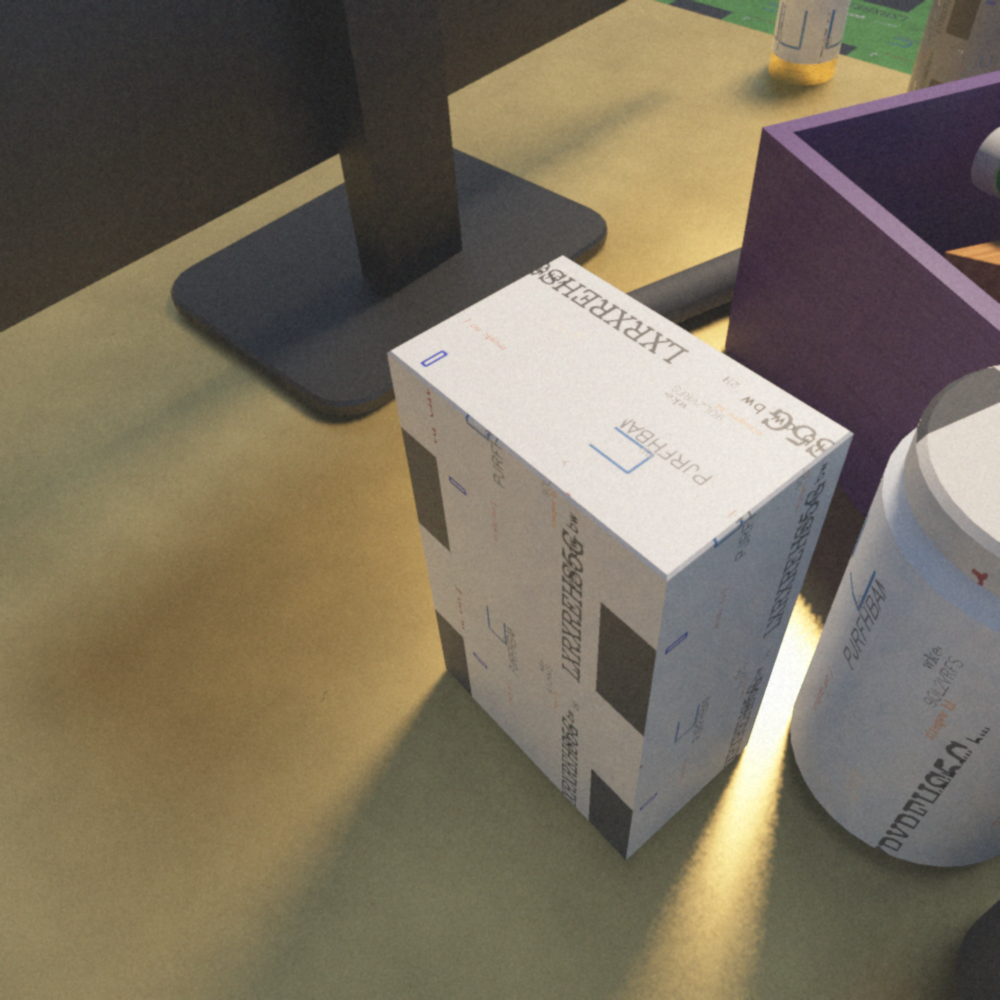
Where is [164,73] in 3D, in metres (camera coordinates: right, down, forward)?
(-0.138, -0.176, 0.378)

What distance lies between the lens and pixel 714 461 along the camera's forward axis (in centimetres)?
20.8

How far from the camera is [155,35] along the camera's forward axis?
14.46 inches

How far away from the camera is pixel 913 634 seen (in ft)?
0.76

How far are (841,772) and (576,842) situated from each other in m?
0.09

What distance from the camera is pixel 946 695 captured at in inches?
9.19

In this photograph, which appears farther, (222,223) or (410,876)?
(222,223)

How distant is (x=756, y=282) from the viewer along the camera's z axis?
43.0cm

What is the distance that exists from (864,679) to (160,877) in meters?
0.24

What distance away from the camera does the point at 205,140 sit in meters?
0.41

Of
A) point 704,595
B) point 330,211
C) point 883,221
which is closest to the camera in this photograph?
point 704,595

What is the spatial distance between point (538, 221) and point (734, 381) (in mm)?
353

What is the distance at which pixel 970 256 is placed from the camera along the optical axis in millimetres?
378

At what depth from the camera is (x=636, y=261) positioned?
0.53 meters

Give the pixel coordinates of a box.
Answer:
[609, 534]

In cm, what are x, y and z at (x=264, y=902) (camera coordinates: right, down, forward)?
(-7.9, 13.5, 30.7)

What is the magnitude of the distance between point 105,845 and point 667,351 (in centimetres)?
25.8

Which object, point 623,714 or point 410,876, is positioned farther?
point 410,876
